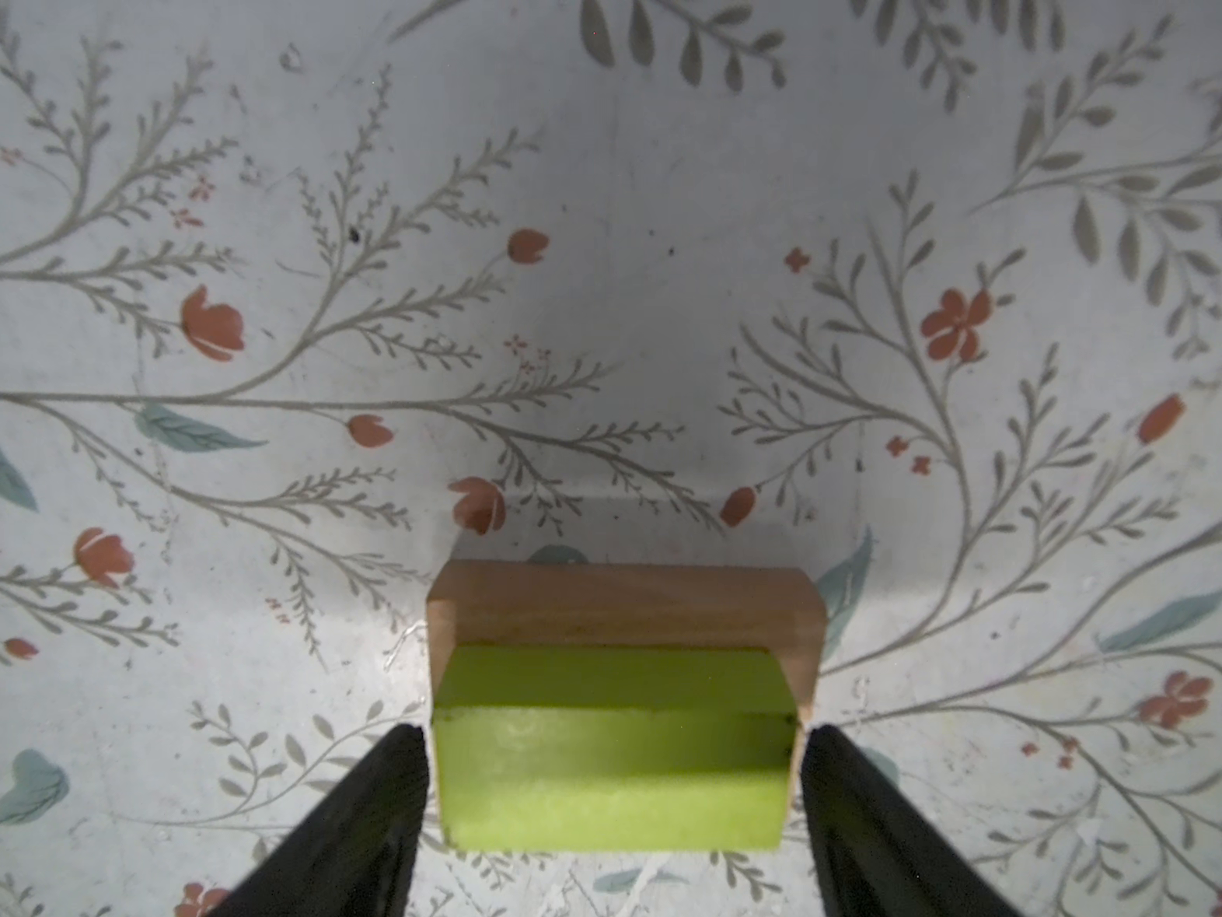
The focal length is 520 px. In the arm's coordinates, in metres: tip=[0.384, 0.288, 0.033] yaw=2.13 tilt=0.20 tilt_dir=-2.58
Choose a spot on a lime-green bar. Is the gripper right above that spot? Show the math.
Lime-green bar: at (613, 776)
Spot straight below the gripper: (611, 754)
Offset right in the image ≈ 0.000 m
Offset up in the image ≈ 0.002 m
Image right, in the arm's axes = (cos(yaw), sin(yaw)) = (cos(2.13), sin(2.13)) = (-0.531, 0.848)
Image up, in the arm's axes = (-sin(yaw), cos(yaw)) = (-0.848, -0.531)
Move = offset right × image right + offset up × image up = 0.000 × (-0.531, 0.848) + 0.002 × (-0.848, -0.531) = (-0.002, -0.001) m
New position = tip + move = (0.384, 0.288) + (-0.002, -0.001) = (0.382, 0.287) m
Distance to move = √((-0.002)² + (-0.001)²) = 0.002 m
Lined up (within 0.02 m)? 0.002 < 0.02, so yes
